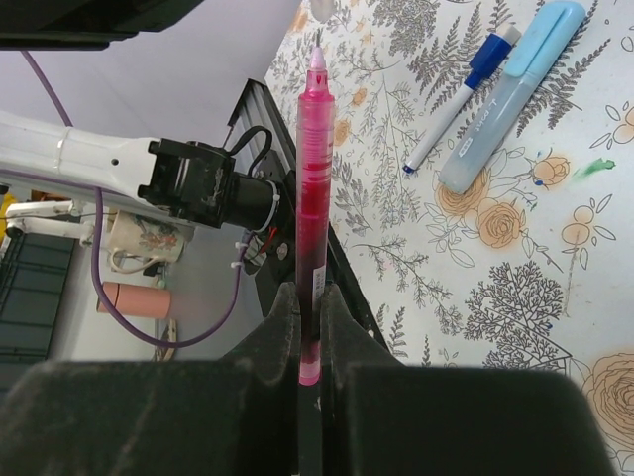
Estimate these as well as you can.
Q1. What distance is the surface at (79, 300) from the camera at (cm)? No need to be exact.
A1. 239 centimeters

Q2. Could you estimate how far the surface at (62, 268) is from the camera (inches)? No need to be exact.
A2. 96 inches

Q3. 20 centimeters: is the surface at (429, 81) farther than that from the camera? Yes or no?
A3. yes

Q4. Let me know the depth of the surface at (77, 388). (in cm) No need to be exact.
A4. 3 centimeters

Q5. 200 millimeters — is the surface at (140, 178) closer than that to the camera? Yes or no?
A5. no

